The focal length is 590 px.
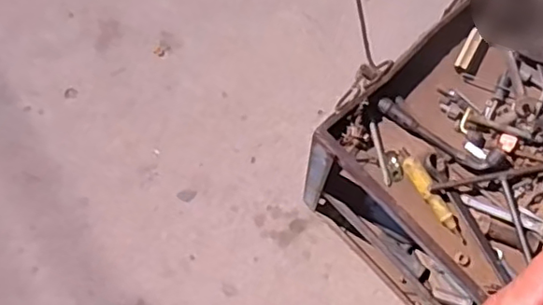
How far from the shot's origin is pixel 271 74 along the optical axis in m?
1.455

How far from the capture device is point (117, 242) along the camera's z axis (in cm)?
137.6

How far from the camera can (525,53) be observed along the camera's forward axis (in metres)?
0.736

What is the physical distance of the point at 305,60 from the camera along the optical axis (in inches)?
57.27

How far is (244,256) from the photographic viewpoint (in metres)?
1.367

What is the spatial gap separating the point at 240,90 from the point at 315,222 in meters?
0.365

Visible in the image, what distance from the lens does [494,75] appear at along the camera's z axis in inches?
29.40

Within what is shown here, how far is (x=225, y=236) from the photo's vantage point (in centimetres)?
138.3

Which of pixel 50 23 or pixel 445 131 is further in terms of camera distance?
pixel 50 23

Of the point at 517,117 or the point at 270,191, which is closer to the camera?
the point at 517,117

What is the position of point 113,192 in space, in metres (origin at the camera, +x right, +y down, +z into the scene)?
(-0.354, 0.092, 1.405)

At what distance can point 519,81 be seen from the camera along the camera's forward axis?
0.740m

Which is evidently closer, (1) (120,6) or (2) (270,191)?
(2) (270,191)

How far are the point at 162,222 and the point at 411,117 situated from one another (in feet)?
2.643

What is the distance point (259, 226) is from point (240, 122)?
9.85 inches

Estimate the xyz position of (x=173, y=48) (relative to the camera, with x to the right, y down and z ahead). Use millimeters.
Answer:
(-234, -255, 1494)

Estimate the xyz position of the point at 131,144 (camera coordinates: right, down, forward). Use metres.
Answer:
(-0.321, -0.019, 1.435)

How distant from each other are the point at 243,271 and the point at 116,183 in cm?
35.5

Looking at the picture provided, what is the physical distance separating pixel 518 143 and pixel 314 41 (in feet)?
2.686

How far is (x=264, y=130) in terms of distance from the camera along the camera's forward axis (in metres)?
1.431

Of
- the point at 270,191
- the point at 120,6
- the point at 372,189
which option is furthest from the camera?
the point at 120,6

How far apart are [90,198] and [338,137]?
844 millimetres

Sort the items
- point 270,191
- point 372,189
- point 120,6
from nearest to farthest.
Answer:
point 372,189, point 270,191, point 120,6
